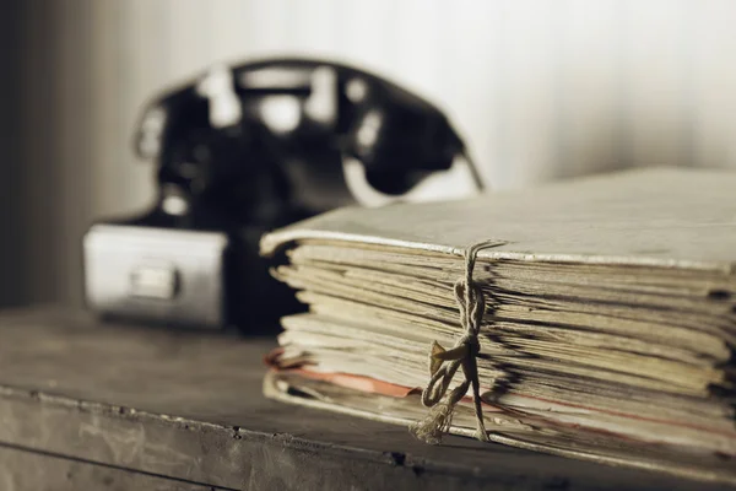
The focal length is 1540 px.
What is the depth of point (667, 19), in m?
0.972
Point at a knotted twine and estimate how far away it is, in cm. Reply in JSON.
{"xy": [455, 361], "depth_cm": 69.1}
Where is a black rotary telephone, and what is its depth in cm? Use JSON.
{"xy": [260, 184], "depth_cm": 100.2}
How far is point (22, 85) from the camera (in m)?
1.215
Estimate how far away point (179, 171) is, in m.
0.991
